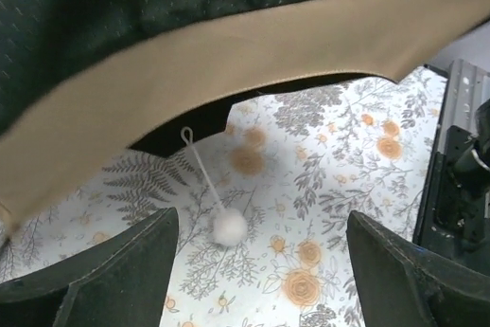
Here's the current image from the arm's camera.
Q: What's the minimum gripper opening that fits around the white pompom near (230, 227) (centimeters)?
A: Probably around 3.9cm.
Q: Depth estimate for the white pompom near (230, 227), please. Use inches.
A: Roughly 16.4in.
